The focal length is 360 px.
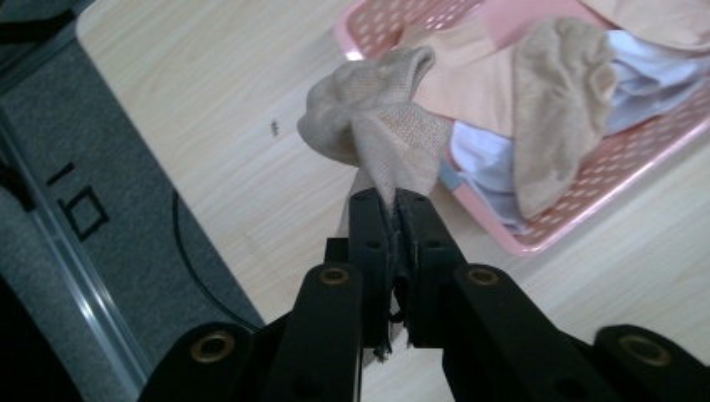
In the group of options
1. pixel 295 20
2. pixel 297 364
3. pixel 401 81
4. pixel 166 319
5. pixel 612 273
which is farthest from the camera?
pixel 166 319

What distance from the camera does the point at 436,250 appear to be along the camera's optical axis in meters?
0.080

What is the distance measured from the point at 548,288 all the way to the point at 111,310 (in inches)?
45.06

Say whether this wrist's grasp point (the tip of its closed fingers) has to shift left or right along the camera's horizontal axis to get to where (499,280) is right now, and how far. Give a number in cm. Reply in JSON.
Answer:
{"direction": "right", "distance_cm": 1.9}

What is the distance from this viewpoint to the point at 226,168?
1.128ft

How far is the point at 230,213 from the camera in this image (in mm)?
342

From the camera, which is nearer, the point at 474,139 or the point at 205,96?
the point at 474,139

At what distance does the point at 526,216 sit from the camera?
0.831 feet

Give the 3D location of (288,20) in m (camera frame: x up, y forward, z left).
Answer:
(0.171, 0.343, 0.063)

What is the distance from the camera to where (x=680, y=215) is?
0.305m

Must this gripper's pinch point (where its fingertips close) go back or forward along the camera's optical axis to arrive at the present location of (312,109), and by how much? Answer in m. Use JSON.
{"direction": "forward", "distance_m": 0.035}

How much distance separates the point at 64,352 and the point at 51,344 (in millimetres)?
48

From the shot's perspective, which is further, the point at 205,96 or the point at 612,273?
the point at 205,96

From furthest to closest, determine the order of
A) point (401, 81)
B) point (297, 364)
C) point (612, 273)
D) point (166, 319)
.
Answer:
point (166, 319) > point (612, 273) > point (401, 81) > point (297, 364)

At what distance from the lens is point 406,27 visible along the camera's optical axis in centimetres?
31.5

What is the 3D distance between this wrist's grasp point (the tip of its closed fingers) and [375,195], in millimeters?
11

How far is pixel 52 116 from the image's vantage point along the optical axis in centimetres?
107.0

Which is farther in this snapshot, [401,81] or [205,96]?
[205,96]

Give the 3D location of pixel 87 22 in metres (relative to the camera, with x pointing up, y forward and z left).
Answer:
(0.181, 0.364, 0.270)

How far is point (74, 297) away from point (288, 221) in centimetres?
106.2

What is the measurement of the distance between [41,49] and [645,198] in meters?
1.488

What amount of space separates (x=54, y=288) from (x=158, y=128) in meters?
1.029

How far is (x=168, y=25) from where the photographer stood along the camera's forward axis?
13.98 inches

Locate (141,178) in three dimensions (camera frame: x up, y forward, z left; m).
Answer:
(0.066, 1.032, 0.610)

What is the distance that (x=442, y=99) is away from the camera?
32.0 cm

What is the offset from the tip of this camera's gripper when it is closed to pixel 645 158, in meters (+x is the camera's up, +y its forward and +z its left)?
(0.035, 0.121, -0.179)

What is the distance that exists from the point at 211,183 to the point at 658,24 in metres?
0.410
